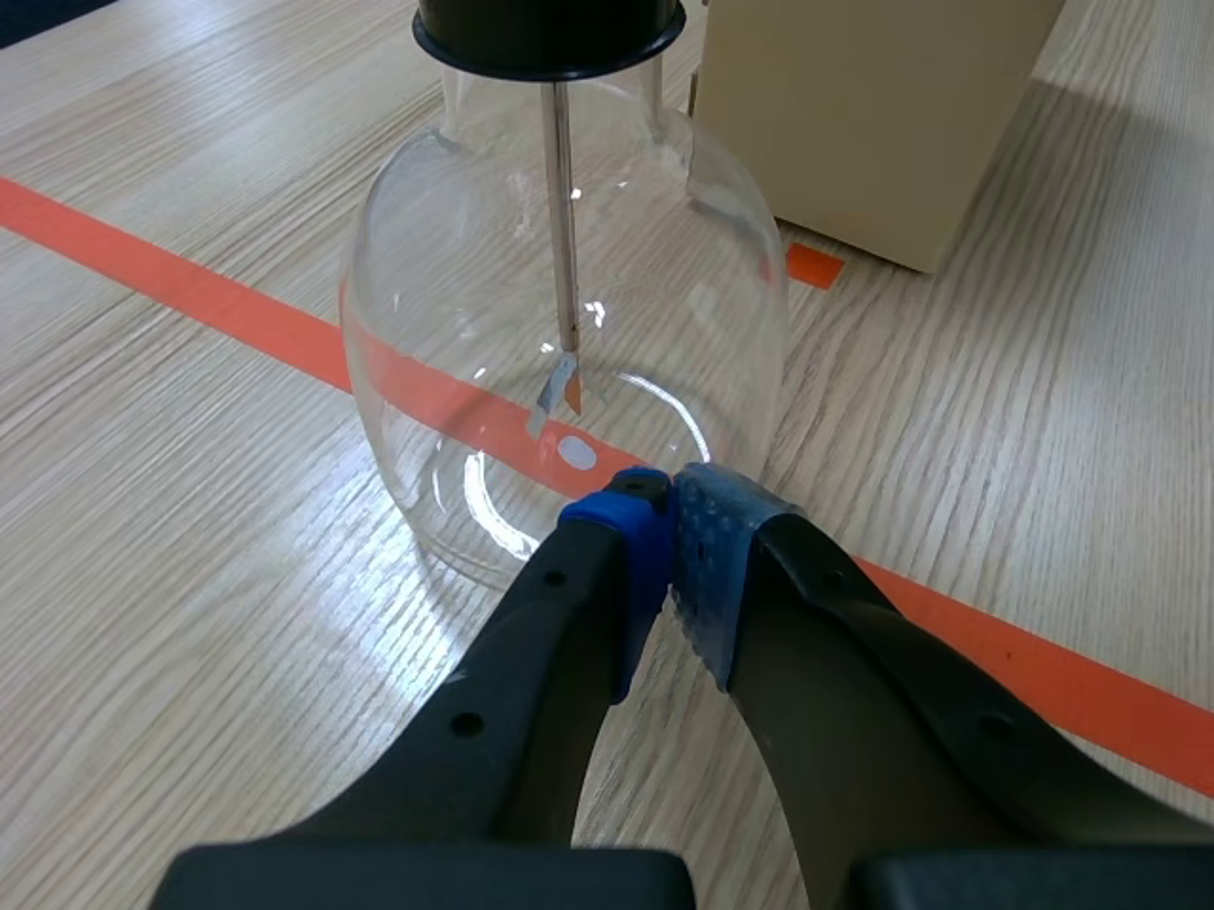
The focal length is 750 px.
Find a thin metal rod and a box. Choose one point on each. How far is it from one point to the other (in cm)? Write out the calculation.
Thin metal rod: pixel (554, 93), depth: about 10.4 cm
Box: pixel (865, 109), depth: about 22.8 cm
Gap across the image: about 10.4 cm
Depth gap = 22.8 - 10.4 = 12.4 cm
Total distance = sqrt(gap across the image^2 + depth gap^2) = sqrt(10.4^2 + 12.4^2) = 16.2 cm
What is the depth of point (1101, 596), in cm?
18.3
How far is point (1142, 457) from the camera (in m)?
0.210
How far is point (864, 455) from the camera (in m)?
0.209
